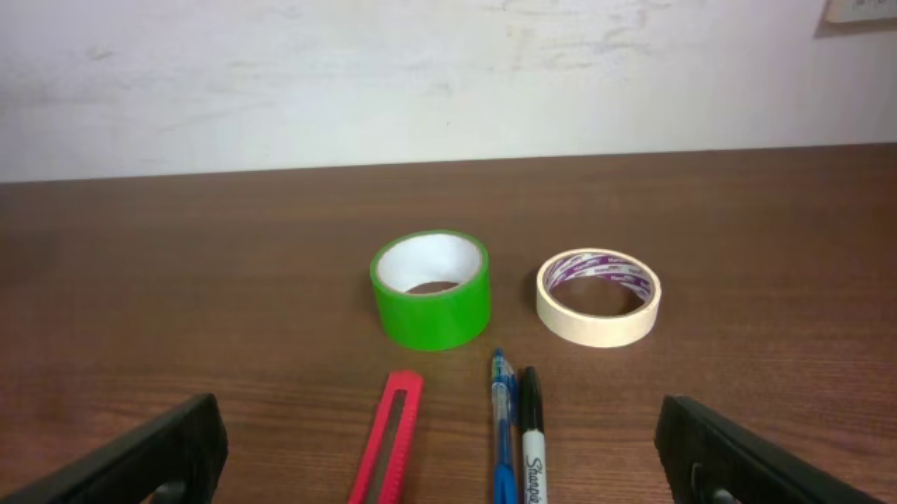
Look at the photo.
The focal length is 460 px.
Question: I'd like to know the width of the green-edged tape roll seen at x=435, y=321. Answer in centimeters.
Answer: About 8.2 cm

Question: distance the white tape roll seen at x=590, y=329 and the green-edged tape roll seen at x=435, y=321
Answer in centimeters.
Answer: About 10.9 cm

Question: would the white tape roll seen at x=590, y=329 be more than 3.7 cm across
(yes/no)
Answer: Yes

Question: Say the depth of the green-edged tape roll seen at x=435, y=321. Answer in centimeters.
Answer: About 32.2 cm

